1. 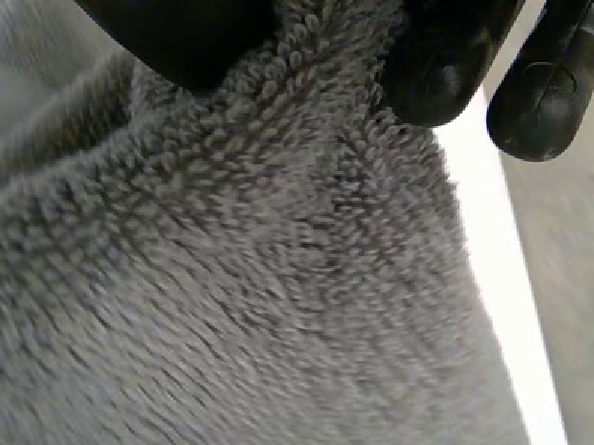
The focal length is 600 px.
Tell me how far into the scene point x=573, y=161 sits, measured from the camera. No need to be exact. As far as I can tell, point x=573, y=161 is 0.66 m from the camera.
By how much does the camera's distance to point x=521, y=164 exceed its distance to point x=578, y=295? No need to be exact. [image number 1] How much farther point x=521, y=164 is than point x=578, y=295 from the camera: 0.09 m.
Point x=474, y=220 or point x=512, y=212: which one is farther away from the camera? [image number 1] Depth comparison of point x=474, y=220 and point x=512, y=212: the farther is point x=512, y=212.
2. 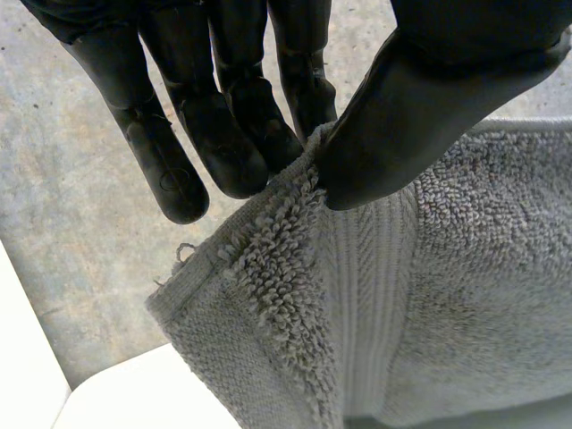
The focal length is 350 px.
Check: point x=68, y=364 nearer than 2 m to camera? yes
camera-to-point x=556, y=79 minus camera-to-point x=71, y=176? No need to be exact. Point x=556, y=79 is farther from the camera than point x=71, y=176 by 0.29 m.
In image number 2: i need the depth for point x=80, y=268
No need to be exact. Point x=80, y=268 sits 0.61 m from the camera.
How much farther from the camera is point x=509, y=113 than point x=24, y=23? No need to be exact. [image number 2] From the viewpoint, point x=509, y=113 is farther than point x=24, y=23 by approximately 0.30 m.
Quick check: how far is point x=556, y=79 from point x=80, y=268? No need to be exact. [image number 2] The distance of point x=556, y=79 from point x=80, y=268 is about 1.17 m.
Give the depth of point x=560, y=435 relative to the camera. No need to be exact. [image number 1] The camera depth at point x=560, y=435 is 0.57 m.
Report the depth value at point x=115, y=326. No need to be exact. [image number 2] The picture puts point x=115, y=326 at a depth of 0.64 m.
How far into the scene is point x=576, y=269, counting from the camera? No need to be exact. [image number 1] The range from the camera to point x=576, y=269 is 0.63 m.
